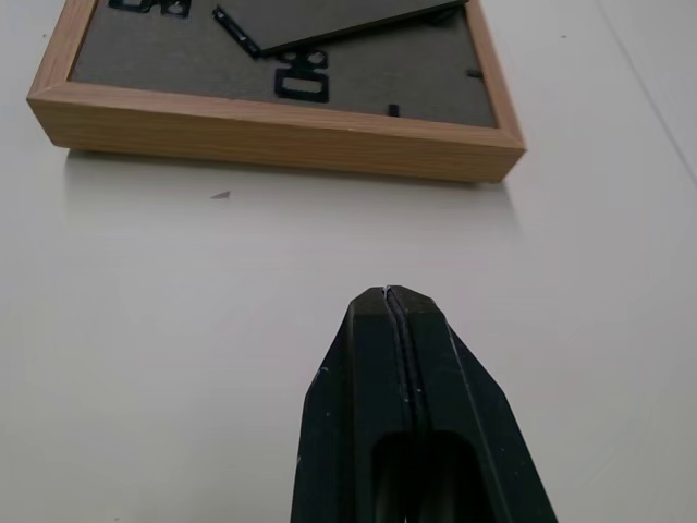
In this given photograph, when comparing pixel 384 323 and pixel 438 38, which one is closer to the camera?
pixel 384 323

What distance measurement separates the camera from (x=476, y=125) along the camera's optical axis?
0.162 m

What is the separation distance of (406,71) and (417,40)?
0.070 feet

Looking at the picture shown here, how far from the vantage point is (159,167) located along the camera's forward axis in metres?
0.155

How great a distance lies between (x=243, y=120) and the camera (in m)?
0.139

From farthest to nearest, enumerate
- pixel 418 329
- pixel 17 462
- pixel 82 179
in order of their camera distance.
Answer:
1. pixel 82 179
2. pixel 17 462
3. pixel 418 329

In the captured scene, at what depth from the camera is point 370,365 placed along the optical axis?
6.6cm

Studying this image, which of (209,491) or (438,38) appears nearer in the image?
(209,491)

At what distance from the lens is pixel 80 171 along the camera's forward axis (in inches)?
5.83

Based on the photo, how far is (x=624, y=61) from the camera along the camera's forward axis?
249 millimetres

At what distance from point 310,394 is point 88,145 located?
12.8cm

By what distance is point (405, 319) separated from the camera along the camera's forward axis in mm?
75

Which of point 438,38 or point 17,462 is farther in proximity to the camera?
point 438,38

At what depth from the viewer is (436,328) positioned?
7.2 cm

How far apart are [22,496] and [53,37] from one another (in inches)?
5.41

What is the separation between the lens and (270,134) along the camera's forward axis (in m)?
0.145

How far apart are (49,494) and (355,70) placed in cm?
16.3

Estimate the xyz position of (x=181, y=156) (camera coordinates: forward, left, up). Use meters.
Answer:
(0.152, 0.057, 0.037)

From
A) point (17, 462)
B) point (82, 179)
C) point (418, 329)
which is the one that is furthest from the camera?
point (82, 179)

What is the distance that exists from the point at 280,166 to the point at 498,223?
0.090 metres

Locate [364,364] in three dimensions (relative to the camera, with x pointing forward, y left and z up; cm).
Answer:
(6.6, -0.3, -1.6)

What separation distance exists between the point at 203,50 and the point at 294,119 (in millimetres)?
45

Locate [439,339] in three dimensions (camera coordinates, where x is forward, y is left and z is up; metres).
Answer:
(0.070, -0.016, -0.013)
